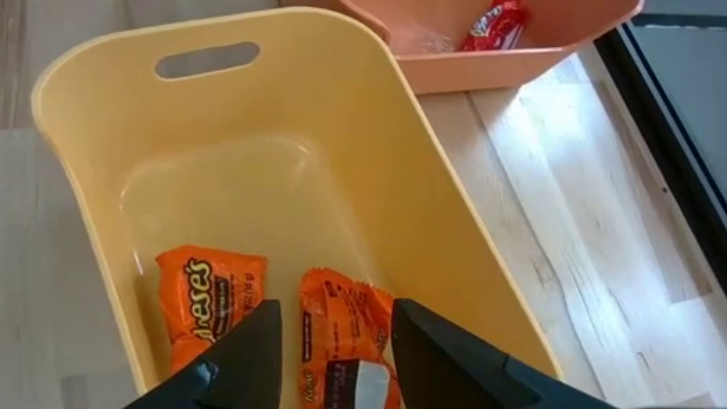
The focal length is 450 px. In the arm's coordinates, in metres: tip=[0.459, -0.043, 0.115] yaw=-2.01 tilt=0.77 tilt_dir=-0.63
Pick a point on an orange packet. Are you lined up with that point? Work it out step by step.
Orange packet: pixel (350, 390)
Spot straight below the gripper: (281, 379)
Error right in the picture ≈ 0.029 m
Error up in the picture ≈ -0.005 m
Picture right, in the arm's axes = (cos(yaw), sin(yaw)) = (cos(-2.01), sin(-2.01)) = (-0.425, -0.905)
Picture up, in the arm's axes = (-sin(yaw), cos(yaw)) = (0.905, -0.425)
Move = error right × picture right + error up × picture up = 0.029 × (-0.425, -0.905) + (-0.005) × (0.905, -0.425) = (-0.017, -0.024) m
Target = tip + move = (0.459, -0.043) + (-0.017, -0.024) = (0.442, -0.067) m
Distance to move = √((-0.017)² + (-0.024)²) = 0.029 m
Lined up (within 0.02 m)? 0.029 ≥ 0.02, so no
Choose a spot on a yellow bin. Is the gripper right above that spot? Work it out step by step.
Yellow bin: pixel (272, 158)
Spot straight below the gripper: (281, 379)
Error right in the picture ≈ -0.010 m
Error up in the picture ≈ 0.118 m
Picture right, in the arm's axes = (cos(yaw), sin(yaw)) = (cos(-2.01), sin(-2.01)) = (-0.425, -0.905)
Picture up, in the arm's axes = (-sin(yaw), cos(yaw)) = (0.905, -0.425)
Move = error right × picture right + error up × picture up = -0.010 × (-0.425, -0.905) + 0.118 × (0.905, -0.425) = (0.111, -0.041) m
Target = tip + move = (0.459, -0.043) + (0.111, -0.041) = (0.570, -0.084) m
Distance to move = √(0.111² + (-0.041)²) = 0.118 m
Lined up (within 0.02 m)? 0.118 ≥ 0.02, so no
